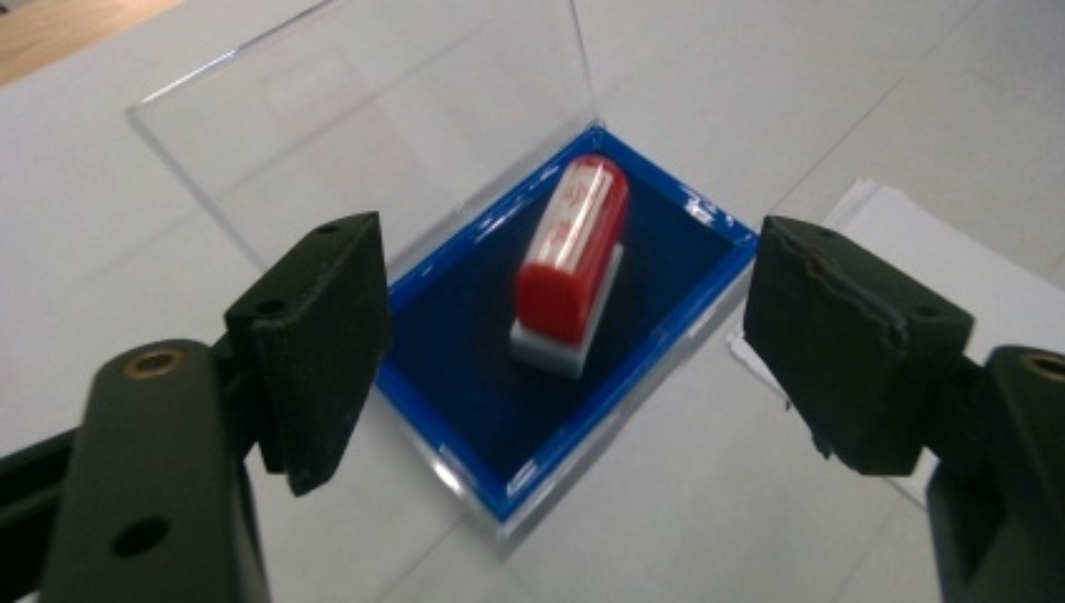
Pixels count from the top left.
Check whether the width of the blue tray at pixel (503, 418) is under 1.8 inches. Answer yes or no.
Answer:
No
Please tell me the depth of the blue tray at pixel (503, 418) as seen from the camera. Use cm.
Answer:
Approximately 16.8 centimeters
